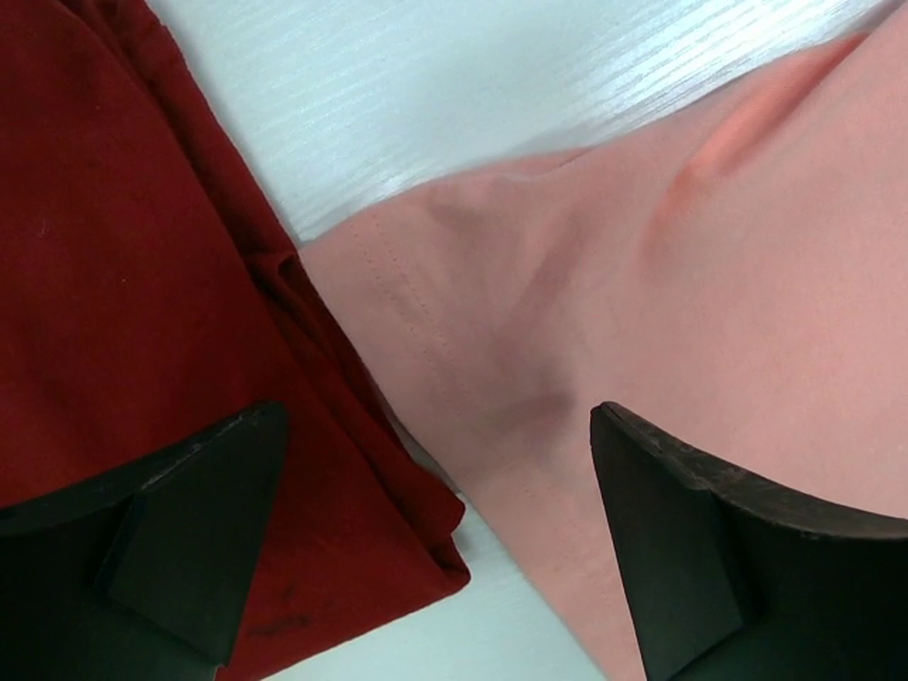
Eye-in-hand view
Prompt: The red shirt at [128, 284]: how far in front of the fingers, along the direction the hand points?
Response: Approximately 0.022 m.

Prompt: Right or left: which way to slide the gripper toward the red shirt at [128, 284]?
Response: Left.

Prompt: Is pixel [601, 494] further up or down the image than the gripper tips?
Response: Down.

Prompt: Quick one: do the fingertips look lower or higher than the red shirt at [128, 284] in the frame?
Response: Lower.

